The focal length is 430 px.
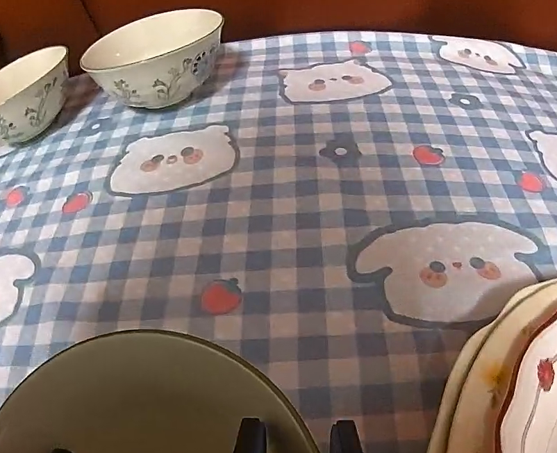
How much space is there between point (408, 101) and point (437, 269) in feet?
0.599

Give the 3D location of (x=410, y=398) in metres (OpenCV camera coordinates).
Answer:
(0.062, 0.078, 0.179)

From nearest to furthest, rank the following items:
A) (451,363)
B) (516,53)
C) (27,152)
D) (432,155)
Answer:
(451,363) < (432,155) < (27,152) < (516,53)

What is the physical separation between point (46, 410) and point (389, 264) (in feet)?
0.605

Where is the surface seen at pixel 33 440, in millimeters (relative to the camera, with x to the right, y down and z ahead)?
(-82, 65, 110)

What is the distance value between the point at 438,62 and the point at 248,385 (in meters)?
0.404

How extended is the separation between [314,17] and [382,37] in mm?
76

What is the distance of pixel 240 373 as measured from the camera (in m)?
0.108

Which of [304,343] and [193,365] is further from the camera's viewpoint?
[304,343]

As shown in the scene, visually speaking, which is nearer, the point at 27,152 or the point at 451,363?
the point at 451,363

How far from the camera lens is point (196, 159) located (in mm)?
314

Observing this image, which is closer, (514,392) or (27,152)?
(514,392)

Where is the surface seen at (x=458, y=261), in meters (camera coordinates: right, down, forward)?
(0.103, 0.017, 0.230)

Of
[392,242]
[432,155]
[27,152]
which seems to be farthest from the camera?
[27,152]

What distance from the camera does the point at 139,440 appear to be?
0.382 ft

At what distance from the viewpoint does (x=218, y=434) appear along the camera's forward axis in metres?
0.111

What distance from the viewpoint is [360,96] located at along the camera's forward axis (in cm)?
35.7

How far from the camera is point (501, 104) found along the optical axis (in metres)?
0.346

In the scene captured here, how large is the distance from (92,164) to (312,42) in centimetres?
25.8

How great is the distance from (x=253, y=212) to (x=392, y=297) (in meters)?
0.101

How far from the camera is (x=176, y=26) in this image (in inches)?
14.72

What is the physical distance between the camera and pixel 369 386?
186 millimetres

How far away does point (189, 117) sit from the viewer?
35.7cm
